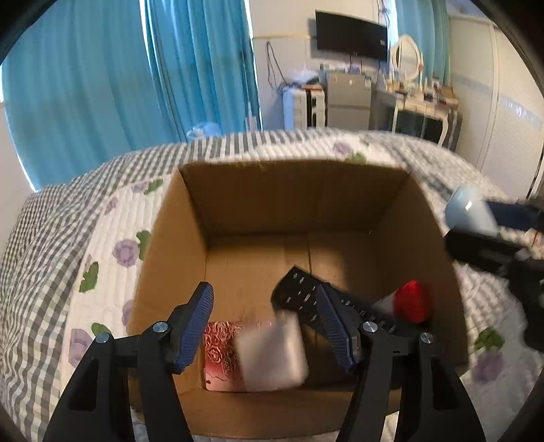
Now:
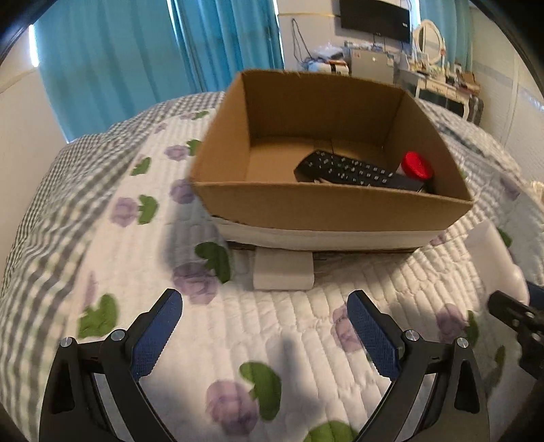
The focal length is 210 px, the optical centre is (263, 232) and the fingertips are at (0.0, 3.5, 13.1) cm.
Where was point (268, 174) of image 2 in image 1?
[229, 301]
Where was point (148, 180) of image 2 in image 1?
[98, 300]
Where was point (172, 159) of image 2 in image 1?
[121, 265]
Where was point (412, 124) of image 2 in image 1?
[413, 220]
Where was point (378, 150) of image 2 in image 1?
[364, 239]
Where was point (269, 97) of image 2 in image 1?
[221, 196]
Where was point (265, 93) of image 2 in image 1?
[218, 190]
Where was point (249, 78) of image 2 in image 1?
[193, 174]
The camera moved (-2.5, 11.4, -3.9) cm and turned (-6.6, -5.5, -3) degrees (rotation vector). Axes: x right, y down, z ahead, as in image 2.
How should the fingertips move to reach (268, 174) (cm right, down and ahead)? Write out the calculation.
In image 1: (229, 301)
Lens distortion: small
Corrected for the turn = (229, 301) rotated by (6.6, 5.5, 3) degrees = (247, 273)
Disparity in y = 273 - 174 = 99 px
Pixels from centre = 273 - 232 = 41 px
Depth = (focal length * move down - pixels from centre * move ahead) / disparity = (210 * 11.4 - 41 * (-3.9)) / 99 = (2394 - (-159.9)) / 99 = 2553.9 / 99 = 25.8 cm
Right of the camera ≈ 0.6 cm
Down from the camera ≈ -7.3 cm
Offset = (right, down, depth) - fingertips = (0.6, -7.3, 25.8) - (0.0, 3.5, 13.1) = (0.6, -10.8, 12.7) cm
Would closing now pinch that exact spot? no
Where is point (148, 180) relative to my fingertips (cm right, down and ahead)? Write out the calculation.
In image 1: (98, 300)
Lens distortion: too large to triangulate
Depth by eye ≈ 23.8 cm
Right of the camera ≈ -15.0 cm
Down from the camera ≈ -6.8 cm
Offset = (right, down, depth) - fingertips = (-15.0, -6.8, 23.8) - (0.0, 3.5, 13.1) = (-15.0, -10.3, 10.7) cm
Would closing now pinch that exact spot? no
